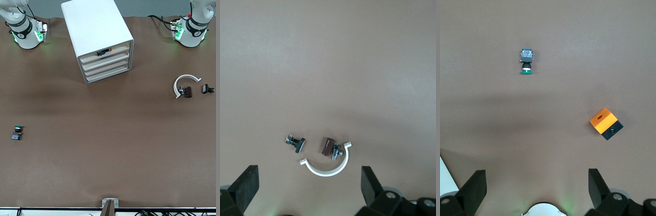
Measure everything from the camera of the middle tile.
Which one is more in the foreground, the spot at (429, 114) or the spot at (245, 173)?
the spot at (245, 173)
i need the depth for the spot at (380, 47)
Report lengths in m.
0.600 m
If I'm looking through this camera, how far away is the spot at (310, 174)? Report lengths in m.
0.659 m
Estimate how far from the lens the spot at (419, 175) is. Report lengths in m.
0.684 m
Estimate how far from the lens the spot at (300, 78) is. Report lengths in m.
0.602 m
does the spot at (235, 64) exceed 0.3 m in distance from the camera
Write 1 for yes and 0 for no.
1
